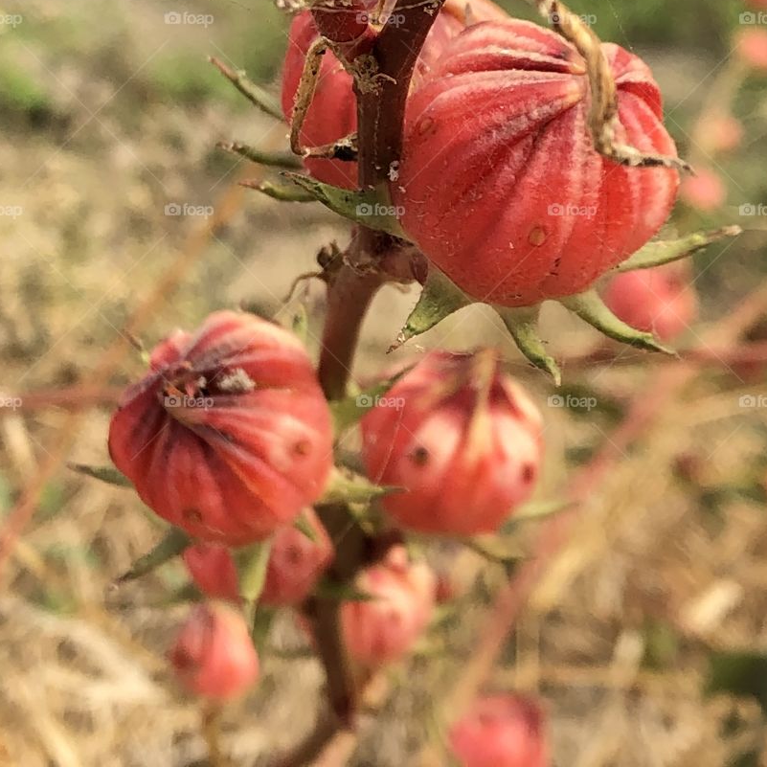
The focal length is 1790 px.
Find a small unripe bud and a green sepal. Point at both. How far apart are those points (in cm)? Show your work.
Small unripe bud: at (225, 431), depth ≈ 21.1 cm
Green sepal: at (675, 249), depth ≈ 19.8 cm
Gap across the image ≈ 5.5 cm
Depth gap = 21.1 − 19.8 = 1.3 cm
Straight-line distance = √(gap across the image² + depth gap²) = √(5.5² + 1.3²) = 5.7 cm
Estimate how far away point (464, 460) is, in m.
0.244
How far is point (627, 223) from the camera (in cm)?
18.7
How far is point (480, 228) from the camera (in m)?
0.185
